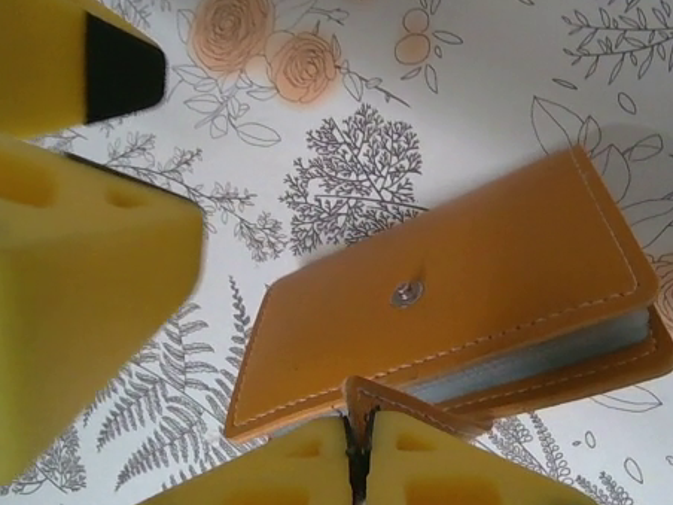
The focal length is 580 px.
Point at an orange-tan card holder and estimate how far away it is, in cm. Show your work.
Location: (465, 298)
Endpoints: (238, 378), (643, 253)
Size in pixels = √((643 − 238)² + (378 − 253)²) = 424 px
Real size ≈ 10.3 cm
Distance from the camera = focal length × real size / size in pixels = 580 × 10.3 / 424 = 14.1 cm
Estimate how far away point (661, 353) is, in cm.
11.6
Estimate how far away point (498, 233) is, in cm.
14.4
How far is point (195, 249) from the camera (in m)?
0.086
